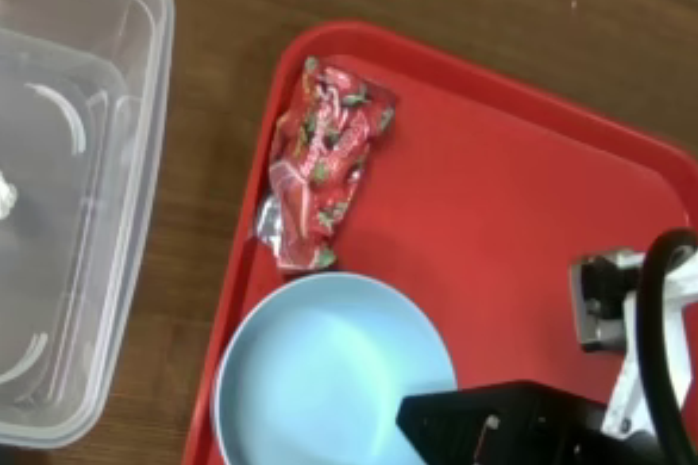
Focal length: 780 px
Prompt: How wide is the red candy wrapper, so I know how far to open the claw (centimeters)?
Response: approx. 4.9cm

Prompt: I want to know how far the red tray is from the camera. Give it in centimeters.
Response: approx. 45.1cm

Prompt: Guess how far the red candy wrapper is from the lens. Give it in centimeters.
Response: approx. 40.6cm

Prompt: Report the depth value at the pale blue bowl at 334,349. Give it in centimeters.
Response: approx. 39.7cm

